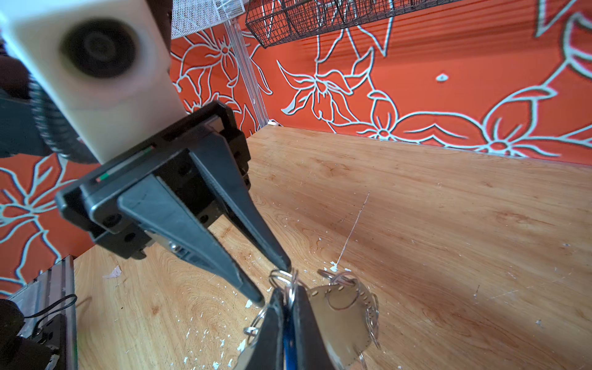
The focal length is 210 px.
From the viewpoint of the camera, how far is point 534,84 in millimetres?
353

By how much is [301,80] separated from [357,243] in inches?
20.75

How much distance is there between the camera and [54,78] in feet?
0.208

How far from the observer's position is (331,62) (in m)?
0.576

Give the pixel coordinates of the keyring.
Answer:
[339,317]

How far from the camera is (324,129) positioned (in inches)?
28.47

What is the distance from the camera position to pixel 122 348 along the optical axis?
1.055ft

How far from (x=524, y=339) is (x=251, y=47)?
887 mm

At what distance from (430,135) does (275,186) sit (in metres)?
0.401

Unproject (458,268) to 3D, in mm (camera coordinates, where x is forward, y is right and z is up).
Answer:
(279, 230, -113)

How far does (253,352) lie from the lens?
61 millimetres

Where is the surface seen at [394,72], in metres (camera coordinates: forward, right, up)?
(0.485, 0.247, 0.234)

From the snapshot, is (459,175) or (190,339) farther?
(459,175)

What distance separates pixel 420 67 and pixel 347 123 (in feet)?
0.758

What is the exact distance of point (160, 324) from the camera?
0.334 m

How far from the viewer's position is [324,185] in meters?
0.486

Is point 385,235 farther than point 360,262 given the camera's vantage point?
Yes

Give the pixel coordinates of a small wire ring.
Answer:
(283,281)

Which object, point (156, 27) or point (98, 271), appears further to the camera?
point (98, 271)
